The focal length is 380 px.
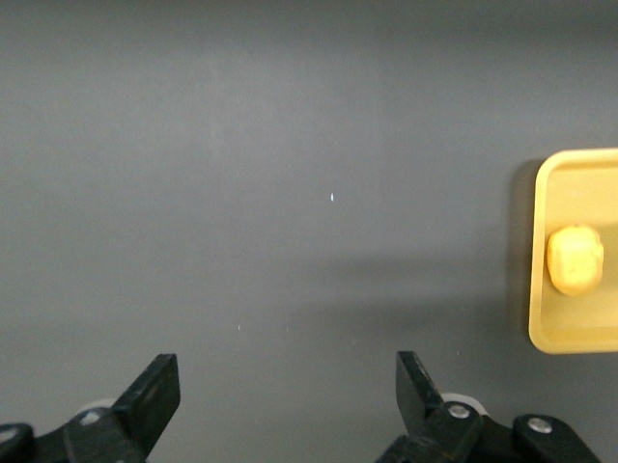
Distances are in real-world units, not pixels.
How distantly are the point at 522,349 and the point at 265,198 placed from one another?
408mm

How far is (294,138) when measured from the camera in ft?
1.570

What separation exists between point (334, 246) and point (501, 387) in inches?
12.11

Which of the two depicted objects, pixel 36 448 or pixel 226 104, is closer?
pixel 36 448

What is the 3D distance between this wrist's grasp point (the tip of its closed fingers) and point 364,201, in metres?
0.350

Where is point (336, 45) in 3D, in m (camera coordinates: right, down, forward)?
(0.031, -0.237, 0.464)

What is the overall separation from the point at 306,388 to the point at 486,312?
26.7 centimetres

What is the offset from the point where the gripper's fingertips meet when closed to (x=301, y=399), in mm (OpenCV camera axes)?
(-4, 167, 357)

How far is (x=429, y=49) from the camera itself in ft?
1.524

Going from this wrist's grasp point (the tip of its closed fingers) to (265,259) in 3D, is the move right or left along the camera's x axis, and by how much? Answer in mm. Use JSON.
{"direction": "left", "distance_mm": 52}

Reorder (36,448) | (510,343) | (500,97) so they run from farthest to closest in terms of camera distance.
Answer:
(510,343) > (500,97) > (36,448)

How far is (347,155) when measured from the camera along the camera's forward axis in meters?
0.481

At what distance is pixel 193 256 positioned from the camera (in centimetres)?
49.7

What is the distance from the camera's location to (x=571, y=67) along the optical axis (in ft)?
1.530

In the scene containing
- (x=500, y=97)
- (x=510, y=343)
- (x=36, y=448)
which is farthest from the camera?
(x=510, y=343)

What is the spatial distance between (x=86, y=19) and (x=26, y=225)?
0.904 feet

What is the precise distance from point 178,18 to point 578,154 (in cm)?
52.7

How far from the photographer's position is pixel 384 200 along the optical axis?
488 mm

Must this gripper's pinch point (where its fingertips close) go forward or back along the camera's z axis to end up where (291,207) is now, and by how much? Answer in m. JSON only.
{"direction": "forward", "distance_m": 0.325}

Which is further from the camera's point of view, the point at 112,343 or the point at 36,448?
the point at 112,343

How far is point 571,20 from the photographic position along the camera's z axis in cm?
46.0

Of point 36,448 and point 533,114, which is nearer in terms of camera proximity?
point 36,448

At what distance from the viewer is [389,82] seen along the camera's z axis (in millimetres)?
470

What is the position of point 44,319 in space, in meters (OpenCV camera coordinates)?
(-0.367, 0.116, 0.509)

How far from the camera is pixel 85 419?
0.339 feet

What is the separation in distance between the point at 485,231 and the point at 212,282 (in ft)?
1.207

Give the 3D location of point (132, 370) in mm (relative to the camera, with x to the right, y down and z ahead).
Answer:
(-250, 189, 518)
